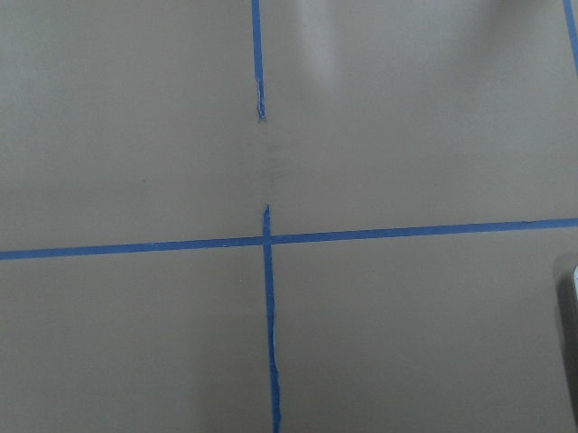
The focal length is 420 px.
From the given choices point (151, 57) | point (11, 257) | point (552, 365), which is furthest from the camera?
point (151, 57)

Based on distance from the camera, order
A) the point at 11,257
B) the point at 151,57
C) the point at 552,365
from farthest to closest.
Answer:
the point at 151,57, the point at 11,257, the point at 552,365

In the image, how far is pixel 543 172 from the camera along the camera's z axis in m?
0.494

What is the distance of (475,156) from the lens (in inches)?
19.67

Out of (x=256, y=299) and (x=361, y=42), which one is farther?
(x=361, y=42)

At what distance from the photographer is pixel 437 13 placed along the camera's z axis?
53.2cm

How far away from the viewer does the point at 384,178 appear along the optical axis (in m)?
0.498

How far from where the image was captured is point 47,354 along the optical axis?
0.472 m

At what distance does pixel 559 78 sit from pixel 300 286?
40.6 cm

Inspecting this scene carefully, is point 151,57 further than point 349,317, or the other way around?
point 151,57

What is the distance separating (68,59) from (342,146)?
1.204 feet

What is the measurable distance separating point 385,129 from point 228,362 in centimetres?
32.7

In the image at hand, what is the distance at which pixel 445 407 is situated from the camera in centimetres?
45.2

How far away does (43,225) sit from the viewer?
498 millimetres

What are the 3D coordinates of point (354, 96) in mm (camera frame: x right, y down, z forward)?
(80, -150, 516)

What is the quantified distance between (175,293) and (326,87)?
0.306 meters

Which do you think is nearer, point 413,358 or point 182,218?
point 413,358

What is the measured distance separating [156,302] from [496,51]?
0.511 m

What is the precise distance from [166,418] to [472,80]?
53.1 centimetres

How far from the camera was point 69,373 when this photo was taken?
0.468 m

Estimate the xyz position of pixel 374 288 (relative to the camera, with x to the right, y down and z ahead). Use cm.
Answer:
(9.6, 7.9, 47.6)

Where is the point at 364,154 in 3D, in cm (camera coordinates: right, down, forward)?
(9.0, -7.7, 50.4)

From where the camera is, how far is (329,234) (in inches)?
19.23
